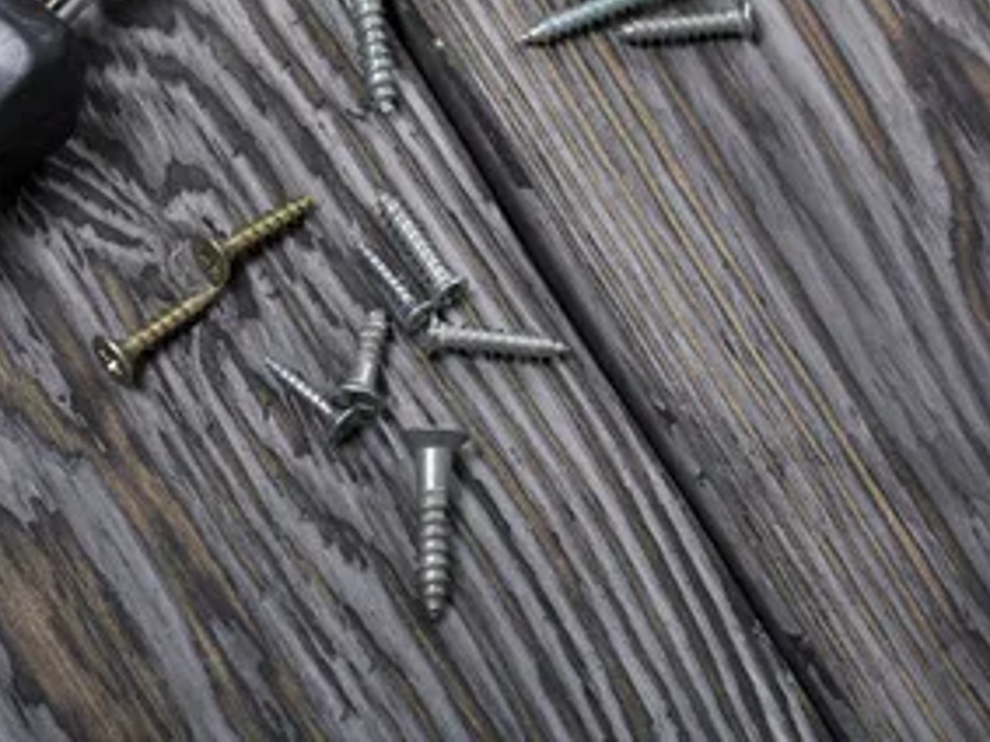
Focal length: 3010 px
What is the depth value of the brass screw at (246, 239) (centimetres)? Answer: 46.1 centimeters.
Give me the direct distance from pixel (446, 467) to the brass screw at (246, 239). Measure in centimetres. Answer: 4.6 centimeters.
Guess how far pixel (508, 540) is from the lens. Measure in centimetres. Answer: 45.5 centimeters.
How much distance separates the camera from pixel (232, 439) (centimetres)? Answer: 45.8 centimeters.
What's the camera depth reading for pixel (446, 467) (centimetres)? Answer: 45.2 centimeters.
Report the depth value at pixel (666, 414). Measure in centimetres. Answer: 46.0 centimeters.
